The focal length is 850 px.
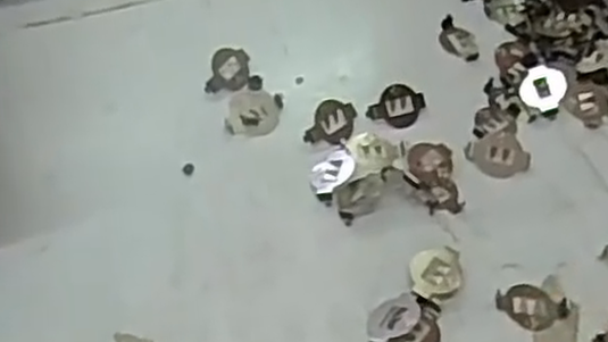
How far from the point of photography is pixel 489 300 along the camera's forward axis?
10.90 inches

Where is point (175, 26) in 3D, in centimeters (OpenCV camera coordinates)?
(-5.1, -5.7, 33.1)

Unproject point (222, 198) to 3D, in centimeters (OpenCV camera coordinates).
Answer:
(-2.8, 0.9, 28.8)

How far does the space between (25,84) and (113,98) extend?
3.3cm

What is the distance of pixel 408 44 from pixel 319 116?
0.203 feet

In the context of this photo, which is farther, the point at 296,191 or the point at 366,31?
the point at 366,31

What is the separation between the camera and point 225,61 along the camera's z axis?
318 millimetres

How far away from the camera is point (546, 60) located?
34.2 centimetres

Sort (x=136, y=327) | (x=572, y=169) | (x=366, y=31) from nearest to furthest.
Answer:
(x=136, y=327) → (x=572, y=169) → (x=366, y=31)

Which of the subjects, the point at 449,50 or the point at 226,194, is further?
the point at 449,50

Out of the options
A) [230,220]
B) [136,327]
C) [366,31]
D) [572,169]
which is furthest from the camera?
[366,31]

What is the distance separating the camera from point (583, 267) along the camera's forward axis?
290mm

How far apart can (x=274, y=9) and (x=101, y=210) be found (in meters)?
0.118

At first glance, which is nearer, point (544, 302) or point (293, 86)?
point (544, 302)

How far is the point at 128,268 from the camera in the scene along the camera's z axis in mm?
268

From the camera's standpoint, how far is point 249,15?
0.343 metres

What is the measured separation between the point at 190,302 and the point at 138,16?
0.421 ft

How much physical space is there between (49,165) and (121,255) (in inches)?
1.80

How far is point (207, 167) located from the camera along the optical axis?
295 millimetres

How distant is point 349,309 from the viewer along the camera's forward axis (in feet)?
0.882

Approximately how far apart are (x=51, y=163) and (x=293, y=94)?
9.3 cm

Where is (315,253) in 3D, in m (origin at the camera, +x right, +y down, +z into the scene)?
(0.004, 0.027, 0.279)

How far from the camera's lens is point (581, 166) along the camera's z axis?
318mm
